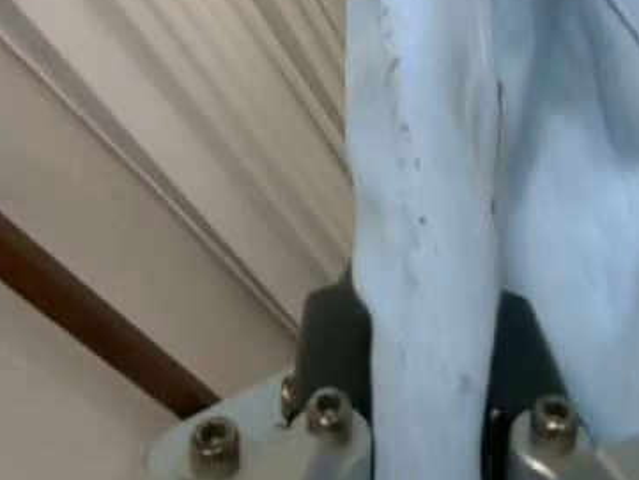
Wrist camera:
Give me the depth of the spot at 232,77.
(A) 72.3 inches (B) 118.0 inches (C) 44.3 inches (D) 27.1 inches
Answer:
(C)
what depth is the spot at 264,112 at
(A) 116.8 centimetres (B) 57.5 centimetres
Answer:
(A)
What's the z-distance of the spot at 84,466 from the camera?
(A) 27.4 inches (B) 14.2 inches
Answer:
(A)
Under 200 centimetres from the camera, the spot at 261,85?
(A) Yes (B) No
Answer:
(A)
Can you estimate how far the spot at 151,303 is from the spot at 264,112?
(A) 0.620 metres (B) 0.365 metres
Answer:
(B)
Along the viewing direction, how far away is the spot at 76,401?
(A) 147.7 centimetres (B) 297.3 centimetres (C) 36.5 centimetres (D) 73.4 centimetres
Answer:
(D)
